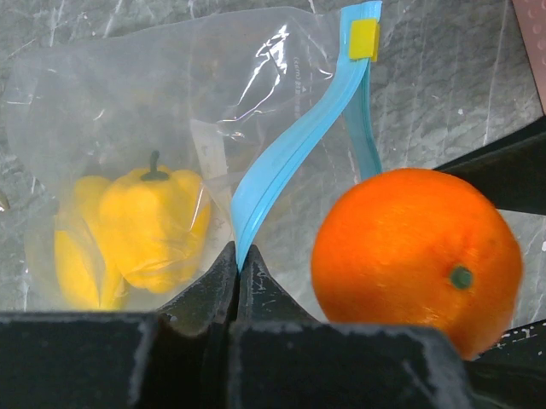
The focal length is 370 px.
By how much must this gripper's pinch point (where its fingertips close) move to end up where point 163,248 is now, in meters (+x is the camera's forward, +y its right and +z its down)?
(0.096, -0.062, 0.011)

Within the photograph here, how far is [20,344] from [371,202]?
111mm

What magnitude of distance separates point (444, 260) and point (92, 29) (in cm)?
34.5

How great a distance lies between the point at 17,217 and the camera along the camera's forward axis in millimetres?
321

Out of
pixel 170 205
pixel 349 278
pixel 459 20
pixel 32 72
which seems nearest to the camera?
pixel 349 278

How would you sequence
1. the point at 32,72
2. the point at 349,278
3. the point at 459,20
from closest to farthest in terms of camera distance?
the point at 349,278 < the point at 32,72 < the point at 459,20

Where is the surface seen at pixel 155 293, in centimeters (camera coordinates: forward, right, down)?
(26.7, -8.6, 6.6)

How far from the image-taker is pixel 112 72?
1.063 feet

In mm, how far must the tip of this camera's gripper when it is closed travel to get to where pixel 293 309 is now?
68

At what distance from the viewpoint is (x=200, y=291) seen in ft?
0.305

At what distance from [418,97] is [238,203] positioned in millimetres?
296

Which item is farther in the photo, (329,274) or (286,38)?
(286,38)

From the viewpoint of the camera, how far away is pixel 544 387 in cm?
8.5

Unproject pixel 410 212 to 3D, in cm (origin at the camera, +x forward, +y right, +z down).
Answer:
(11.9, 4.4, 0.3)

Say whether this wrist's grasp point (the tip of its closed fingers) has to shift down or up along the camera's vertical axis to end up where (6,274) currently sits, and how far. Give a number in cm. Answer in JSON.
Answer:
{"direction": "down", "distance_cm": 4.6}

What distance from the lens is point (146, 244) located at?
0.242 metres

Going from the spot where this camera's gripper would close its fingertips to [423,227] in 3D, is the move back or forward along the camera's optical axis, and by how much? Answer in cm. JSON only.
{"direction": "back", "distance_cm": 3.3}

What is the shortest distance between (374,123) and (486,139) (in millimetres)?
113

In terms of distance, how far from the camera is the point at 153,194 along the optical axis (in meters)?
0.240

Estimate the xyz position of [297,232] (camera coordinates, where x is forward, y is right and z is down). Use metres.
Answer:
(0.348, 0.023, 0.026)

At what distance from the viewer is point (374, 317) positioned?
11.7 cm

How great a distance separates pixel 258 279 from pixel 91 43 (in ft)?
1.038

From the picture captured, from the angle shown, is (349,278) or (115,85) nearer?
(349,278)

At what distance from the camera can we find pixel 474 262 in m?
0.114

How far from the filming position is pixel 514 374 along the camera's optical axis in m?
0.091

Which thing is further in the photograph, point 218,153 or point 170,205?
point 218,153

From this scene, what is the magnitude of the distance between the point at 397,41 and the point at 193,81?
0.641ft
